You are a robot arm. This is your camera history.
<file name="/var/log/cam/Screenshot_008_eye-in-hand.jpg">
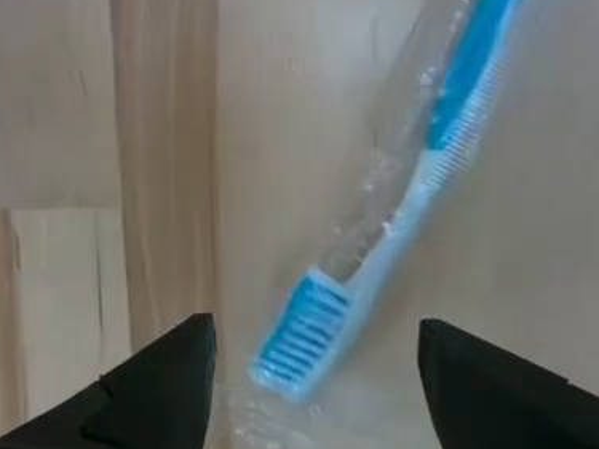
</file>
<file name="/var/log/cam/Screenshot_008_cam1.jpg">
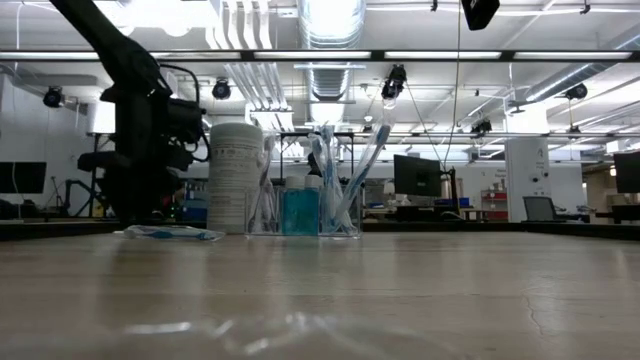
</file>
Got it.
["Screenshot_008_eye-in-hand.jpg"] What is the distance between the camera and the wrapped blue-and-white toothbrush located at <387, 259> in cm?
11.6 cm, roughly.
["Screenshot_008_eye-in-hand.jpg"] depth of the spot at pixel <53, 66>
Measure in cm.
Looks like 10.6 cm.
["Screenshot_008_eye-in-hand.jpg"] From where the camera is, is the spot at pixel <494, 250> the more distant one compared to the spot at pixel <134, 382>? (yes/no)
yes
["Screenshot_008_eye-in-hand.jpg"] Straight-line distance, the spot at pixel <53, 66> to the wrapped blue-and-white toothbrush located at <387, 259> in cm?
Approximately 8.2 cm.
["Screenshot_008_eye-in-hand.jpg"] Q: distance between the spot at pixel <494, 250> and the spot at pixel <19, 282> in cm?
Best guess: 11.0 cm.
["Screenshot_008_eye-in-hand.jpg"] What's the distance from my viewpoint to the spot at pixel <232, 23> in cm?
About 10.8 cm.
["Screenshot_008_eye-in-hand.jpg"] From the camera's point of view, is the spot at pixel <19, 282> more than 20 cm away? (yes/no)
no
